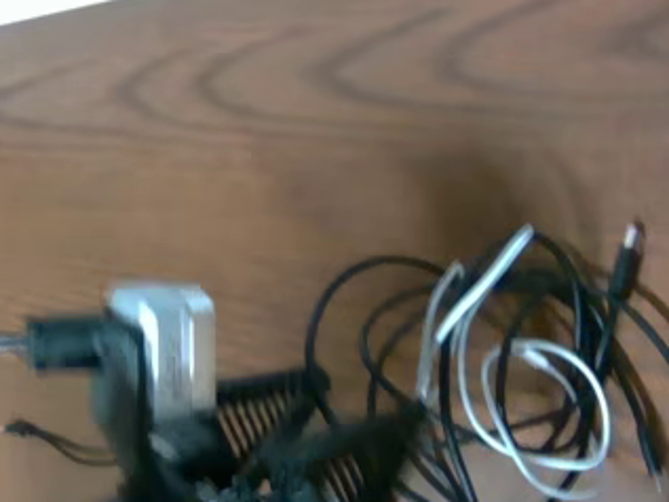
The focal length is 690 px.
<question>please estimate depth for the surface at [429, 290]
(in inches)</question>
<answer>It's roughly 17.5 in from the lens.</answer>
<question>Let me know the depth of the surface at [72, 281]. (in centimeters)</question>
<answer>Maybe 57.4 cm.</answer>
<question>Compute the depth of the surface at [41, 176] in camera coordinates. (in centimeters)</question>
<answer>I'd say 62.6 cm.</answer>
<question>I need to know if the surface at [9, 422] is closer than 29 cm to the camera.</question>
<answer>No</answer>
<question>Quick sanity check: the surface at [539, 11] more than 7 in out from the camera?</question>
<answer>Yes</answer>
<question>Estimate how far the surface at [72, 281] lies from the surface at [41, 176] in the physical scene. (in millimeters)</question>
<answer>About 122 mm.</answer>
